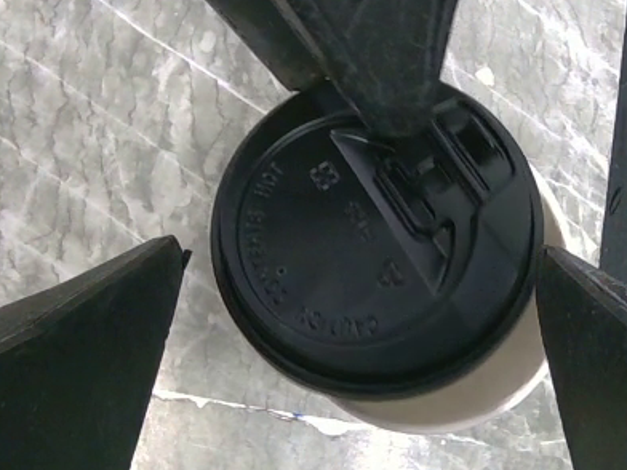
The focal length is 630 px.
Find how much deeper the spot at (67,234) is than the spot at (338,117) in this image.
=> 10.9 cm
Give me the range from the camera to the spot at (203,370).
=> 27.2 cm
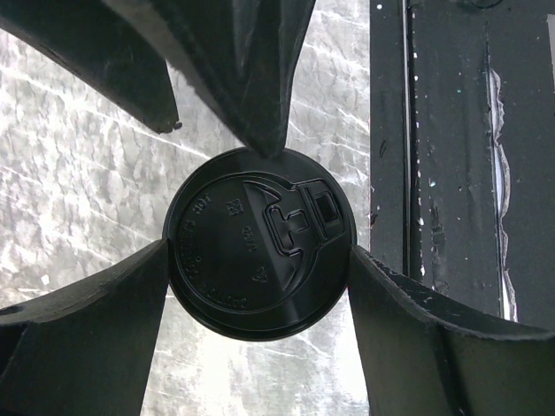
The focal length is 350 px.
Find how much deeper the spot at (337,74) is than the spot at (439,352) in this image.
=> 22.8 cm
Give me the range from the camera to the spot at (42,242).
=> 27.3 cm
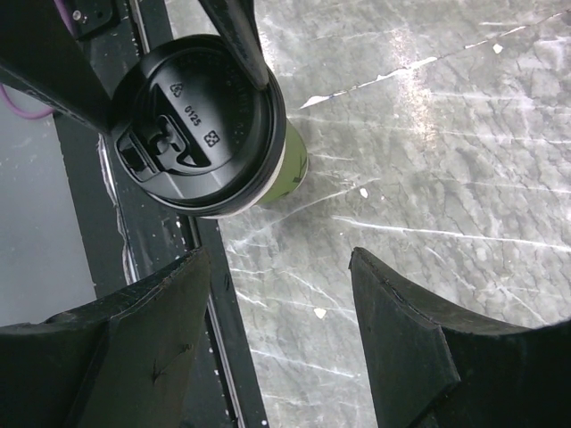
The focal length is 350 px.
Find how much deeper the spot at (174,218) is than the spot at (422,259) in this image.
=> 6.2 cm
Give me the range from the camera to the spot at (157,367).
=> 9.5 cm
